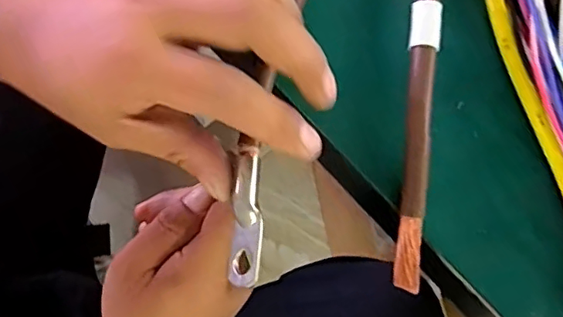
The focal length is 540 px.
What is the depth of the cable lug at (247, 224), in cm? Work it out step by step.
Edges: (251, 144), (244, 288)
Real span: about 5.9 cm
Span in pixels = sqrt((251 - 244)^2 + (288 - 144)^2) = 144 px
Distance = focal length * real span / span in pixels = 540 * 5.9 / 144 = 22.1 cm
